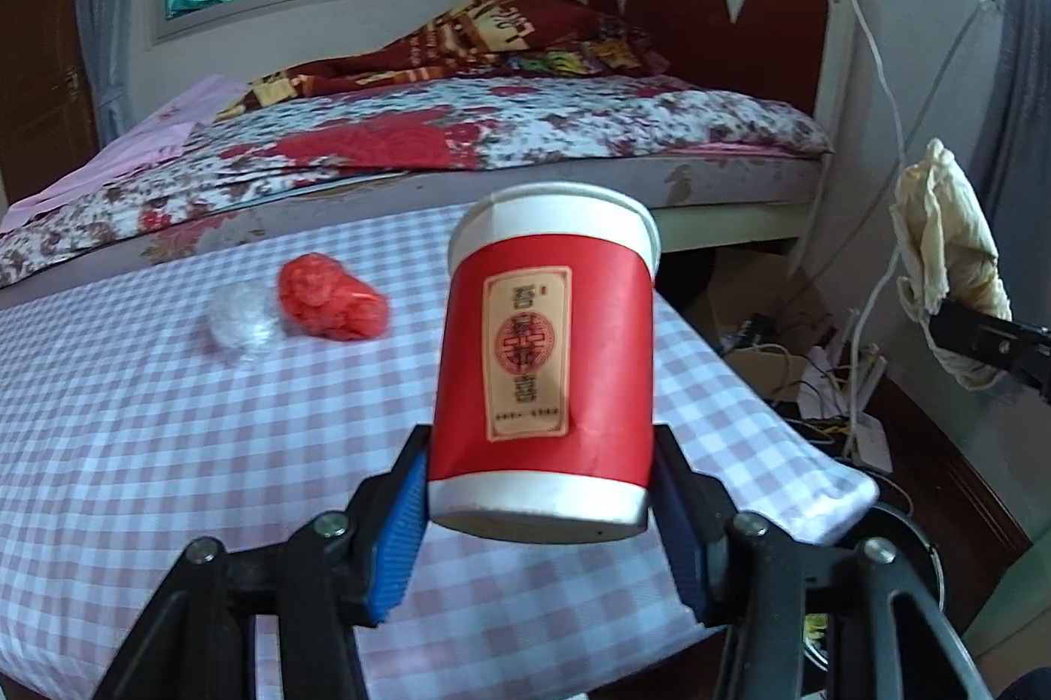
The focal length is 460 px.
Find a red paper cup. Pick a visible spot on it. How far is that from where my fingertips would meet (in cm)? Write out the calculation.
Where the fingertips would meet: at (537, 440), depth ≈ 13.1 cm
Red paper cup: at (542, 429), depth ≈ 8.9 cm
Ahead = object depth - fingertip depth = 8.9 - 13.1 = -4.2 cm
Right of the fingertips ≈ 0.1 cm
Down from the fingertips ≈ -1.3 cm
Total distance = √(ahead² + right² + down²) = √((-4.2)² + 0.1² + (-1.3)²) = 4.4 cm
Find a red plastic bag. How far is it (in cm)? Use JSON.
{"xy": [320, 297], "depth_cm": 32.9}
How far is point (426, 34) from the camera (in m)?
1.459
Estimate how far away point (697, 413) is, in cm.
29.5
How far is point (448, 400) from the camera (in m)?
0.102
